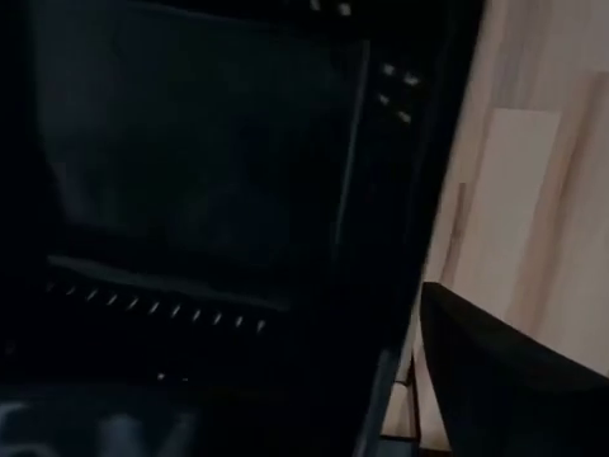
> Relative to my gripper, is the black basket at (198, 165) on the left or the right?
Left.
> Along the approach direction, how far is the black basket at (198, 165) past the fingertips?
4.4 in.
